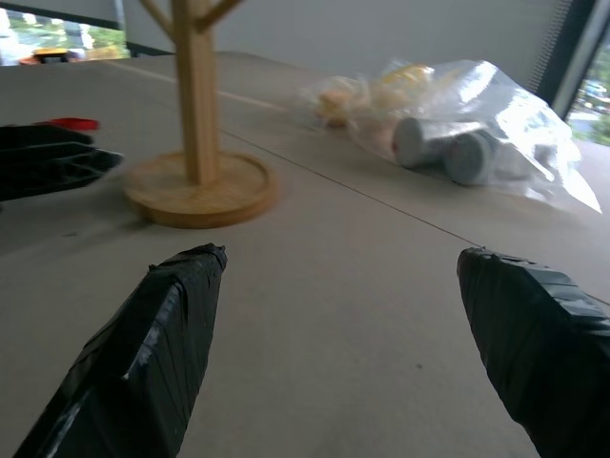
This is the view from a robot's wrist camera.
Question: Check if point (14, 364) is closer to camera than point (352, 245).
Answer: yes

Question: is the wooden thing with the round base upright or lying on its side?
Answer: standing upright

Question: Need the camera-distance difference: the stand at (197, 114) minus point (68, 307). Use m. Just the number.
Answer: 0.08

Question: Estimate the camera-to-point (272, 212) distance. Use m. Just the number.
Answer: 0.29

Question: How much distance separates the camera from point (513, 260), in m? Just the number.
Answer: 0.08

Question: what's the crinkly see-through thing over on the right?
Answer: it's a clear plastic bag with a few items inside.

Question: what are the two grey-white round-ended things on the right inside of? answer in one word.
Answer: bag

